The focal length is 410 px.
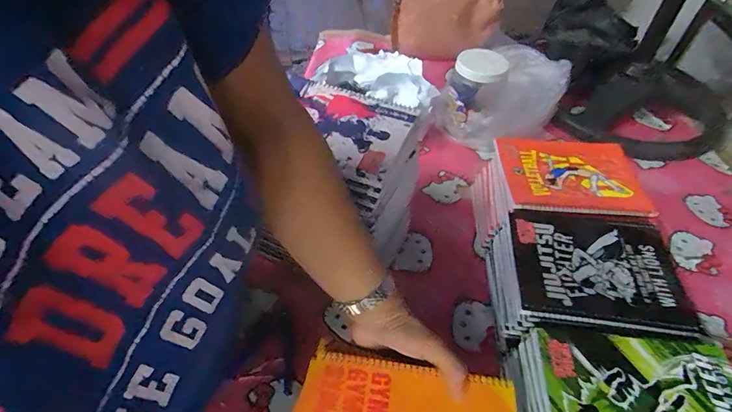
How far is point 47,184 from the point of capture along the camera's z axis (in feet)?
0.52

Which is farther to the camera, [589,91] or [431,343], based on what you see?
[589,91]

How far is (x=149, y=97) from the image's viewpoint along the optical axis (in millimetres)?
176

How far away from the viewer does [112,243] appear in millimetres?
182

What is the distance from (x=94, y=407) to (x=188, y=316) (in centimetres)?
5.7

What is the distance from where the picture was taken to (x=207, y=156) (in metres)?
0.21

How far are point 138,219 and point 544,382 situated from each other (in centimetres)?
39.5

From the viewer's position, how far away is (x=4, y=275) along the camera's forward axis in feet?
0.48

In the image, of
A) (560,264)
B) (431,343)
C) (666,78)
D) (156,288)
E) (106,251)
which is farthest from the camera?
(666,78)

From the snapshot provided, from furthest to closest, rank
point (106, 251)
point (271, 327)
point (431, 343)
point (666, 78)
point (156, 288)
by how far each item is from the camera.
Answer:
point (666, 78) > point (271, 327) > point (431, 343) > point (156, 288) > point (106, 251)

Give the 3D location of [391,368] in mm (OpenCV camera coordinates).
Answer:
(25, 163, 408)

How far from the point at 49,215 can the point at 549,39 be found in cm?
109.8

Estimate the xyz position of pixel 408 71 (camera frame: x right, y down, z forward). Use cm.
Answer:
(8.6, -27.2, 82.5)

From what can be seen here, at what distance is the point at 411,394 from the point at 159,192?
12.30 inches

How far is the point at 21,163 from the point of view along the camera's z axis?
151mm

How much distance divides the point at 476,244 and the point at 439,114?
0.967ft

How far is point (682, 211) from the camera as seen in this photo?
0.71 meters

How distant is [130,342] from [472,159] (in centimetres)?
68.0

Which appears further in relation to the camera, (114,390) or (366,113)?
(366,113)

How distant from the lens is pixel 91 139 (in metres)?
0.16

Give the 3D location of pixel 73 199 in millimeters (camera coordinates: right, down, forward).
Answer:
(-118, -3, 165)

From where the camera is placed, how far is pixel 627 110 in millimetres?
919

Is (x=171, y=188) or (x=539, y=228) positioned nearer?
(x=171, y=188)
